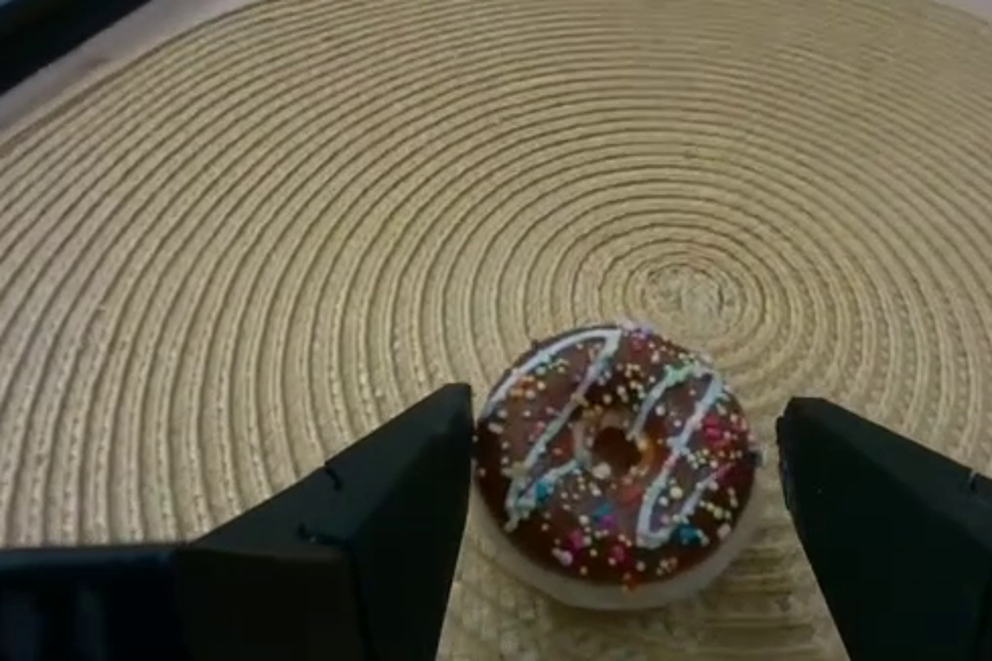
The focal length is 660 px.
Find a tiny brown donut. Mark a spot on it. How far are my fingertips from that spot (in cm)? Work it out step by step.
Where the fingertips would meet: pixel (634, 417), depth ≈ 11.0 cm
Tiny brown donut: pixel (615, 449), depth ≈ 10.9 cm
Ahead = object depth − fingertip depth = 10.9 − 11.0 = -0.1 cm
Right of the fingertips ≈ -0.3 cm
Down from the fingertips ≈ 0.5 cm
Straight-line distance = √(ahead² + right² + down²) = √((-0.1)² + (-0.3)² + 0.5²) = 0.6 cm
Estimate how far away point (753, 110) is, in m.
0.198
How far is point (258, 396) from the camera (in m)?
0.129
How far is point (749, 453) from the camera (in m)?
0.107
